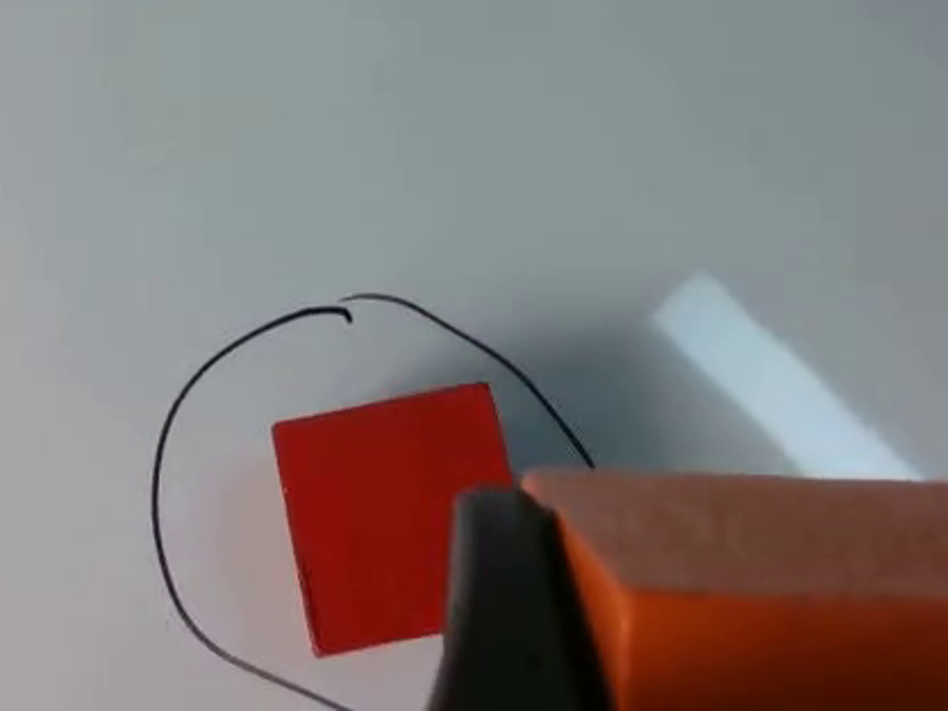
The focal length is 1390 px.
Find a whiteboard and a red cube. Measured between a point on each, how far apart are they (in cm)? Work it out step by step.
Whiteboard: at (683, 121), depth ~ 38.2 cm
Red cube: at (373, 473), depth ~ 29.8 cm
Offset across the image ~ 11.9 cm
Depth offset = 38.2 - 29.8 = 8.4 cm
Total distance = sqrt(offset across the image**2 + depth offset**2) = sqrt(11.9**2 + 8.4**2) = 14.6 cm
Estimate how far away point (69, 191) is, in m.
0.39
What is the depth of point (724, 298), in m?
0.36
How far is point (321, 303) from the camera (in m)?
0.37
